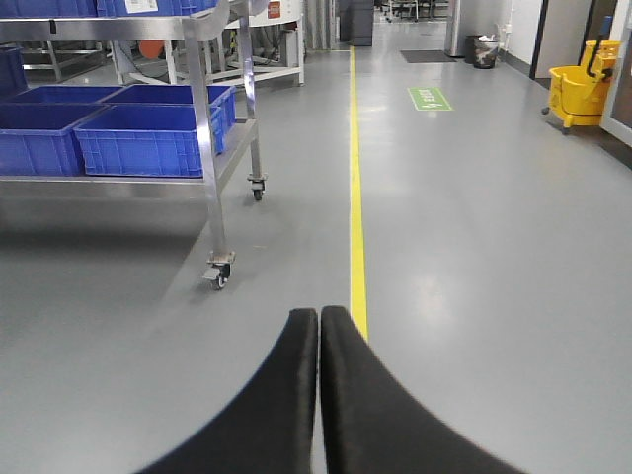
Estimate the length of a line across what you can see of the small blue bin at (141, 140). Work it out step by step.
Real size ≈ 39.3 cm
Endpoints: (78, 139), (196, 141)
Size in the image = √((196 - 78)² + (141 - 139)²) = 118 px
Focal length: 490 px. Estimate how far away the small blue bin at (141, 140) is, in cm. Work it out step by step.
Distance from the camera = focal length × real size / size in the image = 490 × 39.3 / 118 = 163.2 cm
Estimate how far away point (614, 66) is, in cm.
270.0
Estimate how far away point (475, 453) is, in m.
0.06
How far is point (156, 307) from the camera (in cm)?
162.9
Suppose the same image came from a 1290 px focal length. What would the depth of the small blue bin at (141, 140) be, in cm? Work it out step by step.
Distance from the camera = focal length × real size / size in the image = 1290 × 39.3 / 118 = 429.6 cm
